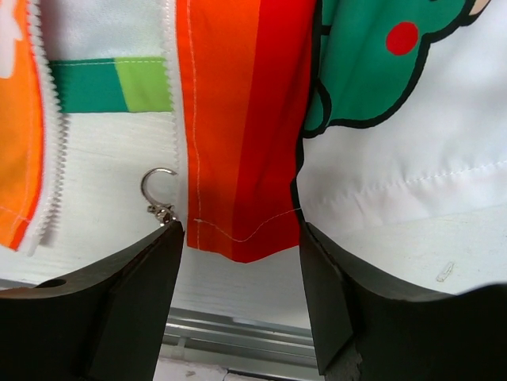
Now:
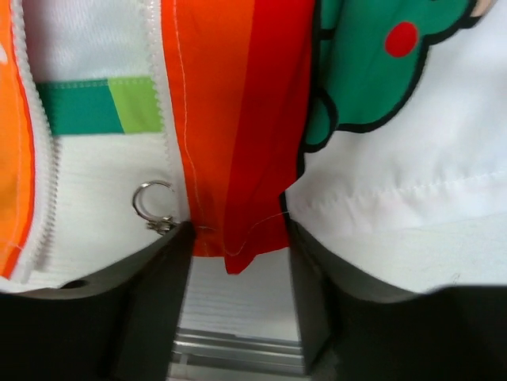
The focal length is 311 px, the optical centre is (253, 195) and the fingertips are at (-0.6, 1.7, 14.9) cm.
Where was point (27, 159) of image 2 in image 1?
[37, 134]
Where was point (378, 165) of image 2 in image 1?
[382, 159]
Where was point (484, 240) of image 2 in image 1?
[479, 230]
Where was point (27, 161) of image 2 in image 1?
[37, 137]
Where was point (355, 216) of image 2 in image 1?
[365, 210]
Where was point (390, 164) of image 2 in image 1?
[395, 157]
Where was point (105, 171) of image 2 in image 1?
[111, 150]
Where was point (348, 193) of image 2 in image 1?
[356, 188]
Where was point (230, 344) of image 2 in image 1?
[232, 330]
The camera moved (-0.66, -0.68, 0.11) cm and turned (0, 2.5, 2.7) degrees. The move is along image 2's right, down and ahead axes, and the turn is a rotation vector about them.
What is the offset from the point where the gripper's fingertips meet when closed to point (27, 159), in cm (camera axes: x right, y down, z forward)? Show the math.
Match in image 1: (37, 134)
Lens distortion: small
Corrected for the turn = (37, 134) rotated by (0, -2.5, -2.7) degrees = (13, 143)
Parallax in y = 143 - 159 = -16 px
Pixels from centre = 143 - 195 = -52 px
Depth = (focal length * move down - pixels from centre * move ahead) / parallax = (311 * (-0.68) - (-52) * 0.11) / (-16) = (-211.48 - (-5.72)) / (-16) = -205.76 / (-16) = 12.9 cm
Right of the camera = (x - centre x) * depth / focal length = (27 - 253) * 12.9 / 311 = -9.4 cm
Down from the camera = (y - centre y) * depth / focal length = (159 - 195) * 12.9 / 311 = -1.5 cm
From the fingertips = (right, down, depth) - fingertips = (-9.4, -1.5, 12.9) - (-0.6, 1.7, 14.9) = (-8.8, -3.2, -2.0) cm
Between the fingers? no
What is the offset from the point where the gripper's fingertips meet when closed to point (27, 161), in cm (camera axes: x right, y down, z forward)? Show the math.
Match in image 1: (37, 137)
Lens distortion: small
Corrected for the turn = (37, 137) rotated by (0, -2.5, -2.7) degrees = (14, 146)
Parallax in y = 146 - 161 = -15 px
Pixels from centre = 146 - 195 = -49 px
Depth = (focal length * move down - pixels from centre * move ahead) / parallax = (311 * (-0.68) - (-49) * 0.11) / (-15) = (-211.48 - (-5.39)) / (-15) = -206.09 / (-15) = 13.7 cm
Right of the camera = (x - centre x) * depth / focal length = (27 - 253) * 13.7 / 311 = -10.0 cm
Down from the camera = (y - centre y) * depth / focal length = (161 - 195) * 13.7 / 311 = -1.5 cm
From the fingertips = (right, down, depth) - fingertips = (-10.0, -1.5, 13.7) - (-0.6, 1.7, 14.9) = (-9.4, -3.2, -1.2) cm
Between the fingers? no
